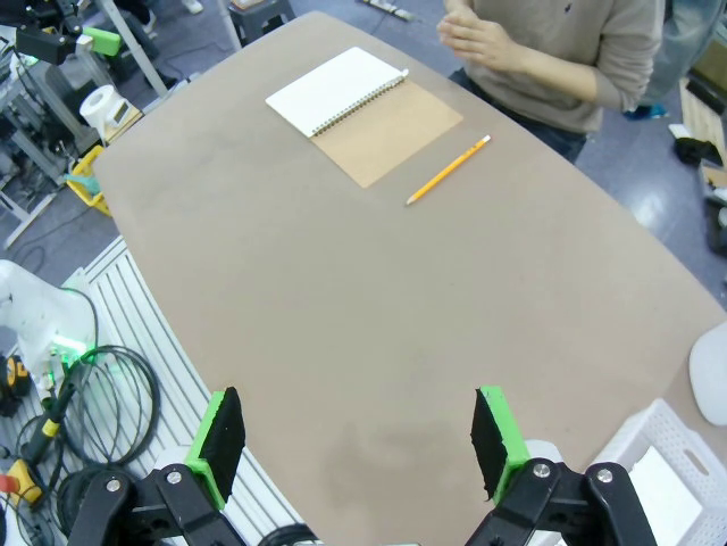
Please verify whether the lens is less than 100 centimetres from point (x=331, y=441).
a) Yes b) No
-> a) Yes
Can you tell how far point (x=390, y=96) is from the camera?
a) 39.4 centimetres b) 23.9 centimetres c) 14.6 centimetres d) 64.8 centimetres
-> d) 64.8 centimetres
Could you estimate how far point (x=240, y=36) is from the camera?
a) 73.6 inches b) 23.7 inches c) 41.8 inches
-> a) 73.6 inches
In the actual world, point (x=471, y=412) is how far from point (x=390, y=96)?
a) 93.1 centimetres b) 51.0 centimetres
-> b) 51.0 centimetres
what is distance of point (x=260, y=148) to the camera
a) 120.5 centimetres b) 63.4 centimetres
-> b) 63.4 centimetres
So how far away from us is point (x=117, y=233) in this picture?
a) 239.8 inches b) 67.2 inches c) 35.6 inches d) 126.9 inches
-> b) 67.2 inches
